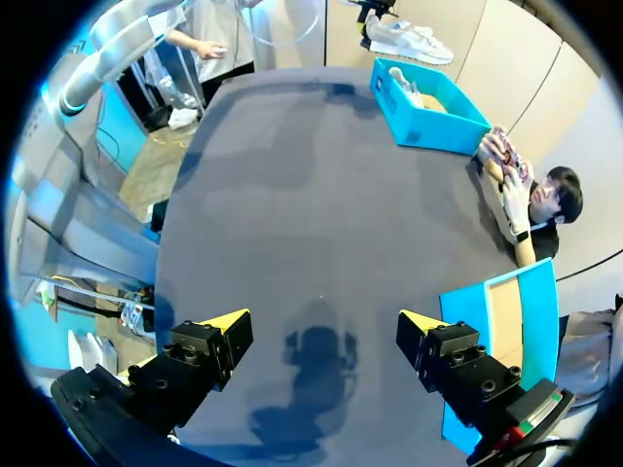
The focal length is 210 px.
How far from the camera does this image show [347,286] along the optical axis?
378 millimetres

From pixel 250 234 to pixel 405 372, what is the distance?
1.385 feet

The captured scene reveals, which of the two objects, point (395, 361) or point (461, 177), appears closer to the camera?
point (395, 361)

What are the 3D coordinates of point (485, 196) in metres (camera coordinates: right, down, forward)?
(0.482, -0.131, 0.469)

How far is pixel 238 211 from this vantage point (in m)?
0.428

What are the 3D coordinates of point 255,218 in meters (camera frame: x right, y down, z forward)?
(-0.149, -0.045, 0.423)

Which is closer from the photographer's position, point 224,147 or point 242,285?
point 242,285

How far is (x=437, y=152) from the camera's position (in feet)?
1.687

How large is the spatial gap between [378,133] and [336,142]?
13.4 cm

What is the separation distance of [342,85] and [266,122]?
35.5cm

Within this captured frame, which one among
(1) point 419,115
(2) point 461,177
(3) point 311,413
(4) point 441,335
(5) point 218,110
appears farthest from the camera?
(5) point 218,110

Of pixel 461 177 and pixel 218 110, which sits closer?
pixel 461 177

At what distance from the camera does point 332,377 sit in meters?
0.316

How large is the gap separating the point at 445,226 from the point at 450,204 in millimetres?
70

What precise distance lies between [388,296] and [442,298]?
0.118m

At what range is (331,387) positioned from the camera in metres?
0.309

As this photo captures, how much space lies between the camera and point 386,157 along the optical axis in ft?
1.618

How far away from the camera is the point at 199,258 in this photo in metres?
0.387

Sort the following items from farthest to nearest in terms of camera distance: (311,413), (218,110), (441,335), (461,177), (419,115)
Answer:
1. (218,110)
2. (461,177)
3. (419,115)
4. (311,413)
5. (441,335)

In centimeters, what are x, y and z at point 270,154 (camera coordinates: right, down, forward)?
(-14.3, -22.1, 48.8)

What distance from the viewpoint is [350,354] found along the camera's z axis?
333 millimetres

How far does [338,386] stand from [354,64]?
5.580ft

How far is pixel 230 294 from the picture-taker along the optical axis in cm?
36.5
